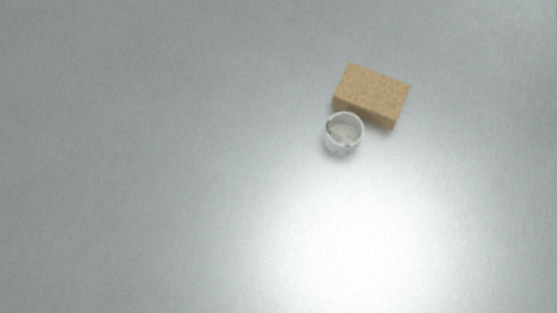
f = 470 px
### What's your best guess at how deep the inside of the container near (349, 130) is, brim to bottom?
1.9 cm.

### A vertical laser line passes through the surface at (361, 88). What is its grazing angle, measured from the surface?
90°.

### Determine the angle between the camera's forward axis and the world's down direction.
23°.

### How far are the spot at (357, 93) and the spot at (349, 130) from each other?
3.6 cm.

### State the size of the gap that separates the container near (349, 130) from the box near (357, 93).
1.1 cm.

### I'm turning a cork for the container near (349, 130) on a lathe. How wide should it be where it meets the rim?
3.1 cm.

